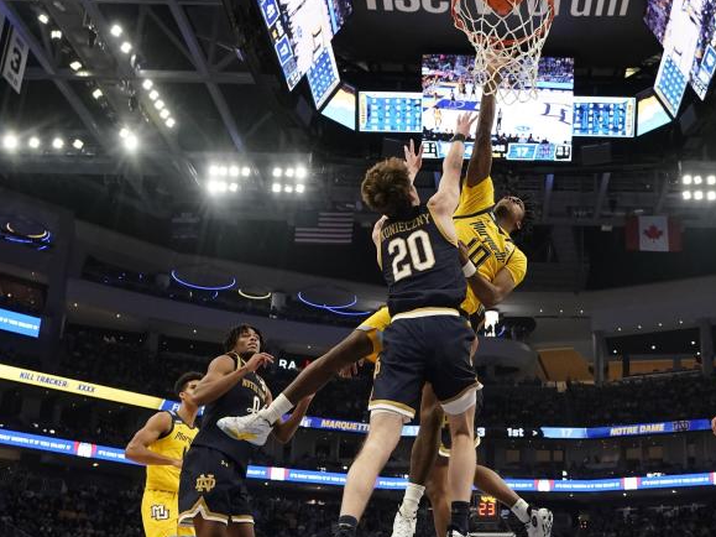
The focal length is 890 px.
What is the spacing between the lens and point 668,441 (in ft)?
135

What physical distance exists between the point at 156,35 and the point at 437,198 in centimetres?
1927

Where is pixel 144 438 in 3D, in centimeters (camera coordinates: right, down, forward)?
(-176, 140, 729)

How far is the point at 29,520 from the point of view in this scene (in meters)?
28.8

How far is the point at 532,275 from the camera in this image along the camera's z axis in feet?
126

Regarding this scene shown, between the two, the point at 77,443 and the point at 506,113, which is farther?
the point at 77,443

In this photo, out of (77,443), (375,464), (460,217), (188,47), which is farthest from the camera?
(77,443)

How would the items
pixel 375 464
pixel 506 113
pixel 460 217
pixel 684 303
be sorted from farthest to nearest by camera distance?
1. pixel 684 303
2. pixel 506 113
3. pixel 460 217
4. pixel 375 464

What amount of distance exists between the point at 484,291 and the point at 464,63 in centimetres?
1078

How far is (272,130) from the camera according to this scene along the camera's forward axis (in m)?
23.9

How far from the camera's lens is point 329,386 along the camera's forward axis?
1635 inches

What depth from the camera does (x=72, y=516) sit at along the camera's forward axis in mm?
30558

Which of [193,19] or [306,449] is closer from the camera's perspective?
[193,19]

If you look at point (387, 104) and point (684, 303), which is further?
point (684, 303)

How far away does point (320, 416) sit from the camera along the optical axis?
38645mm

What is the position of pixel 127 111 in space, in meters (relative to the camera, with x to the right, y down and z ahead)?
(-5.15, -3.49, 20.21)

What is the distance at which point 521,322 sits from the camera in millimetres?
41093

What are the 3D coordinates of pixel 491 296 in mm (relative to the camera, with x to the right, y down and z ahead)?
(818, 171, 5420)

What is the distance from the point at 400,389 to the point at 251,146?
2014cm

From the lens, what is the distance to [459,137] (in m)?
5.34

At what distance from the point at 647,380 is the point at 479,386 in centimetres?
3711

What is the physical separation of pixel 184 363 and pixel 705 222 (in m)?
22.7

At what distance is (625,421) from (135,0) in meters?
29.5
